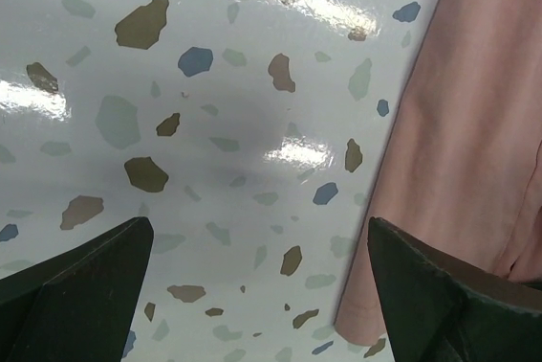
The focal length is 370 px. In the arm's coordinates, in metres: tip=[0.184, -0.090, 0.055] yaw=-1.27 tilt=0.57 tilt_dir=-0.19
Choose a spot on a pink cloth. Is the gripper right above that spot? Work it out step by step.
Pink cloth: at (477, 179)
Spot straight below the gripper: (234, 181)
Error right in the picture ≈ 0.161 m
Error up in the picture ≈ -0.018 m
Picture right, in the arm's axes = (cos(yaw), sin(yaw)) = (cos(-1.27), sin(-1.27)) = (0.296, -0.955)
Picture up, in the arm's axes = (-sin(yaw), cos(yaw)) = (0.955, 0.296)
Move = error right * picture right + error up * picture up = 0.161 * (0.296, -0.955) + (-0.018) * (0.955, 0.296) = (0.030, -0.159) m
Target = tip + move = (0.184, -0.090) + (0.030, -0.159) = (0.214, -0.249) m
Distance to move = sqrt(0.030^2 + (-0.159)^2) = 0.162 m
Lined up (within 0.02 m)? 0.162 >= 0.02, so no
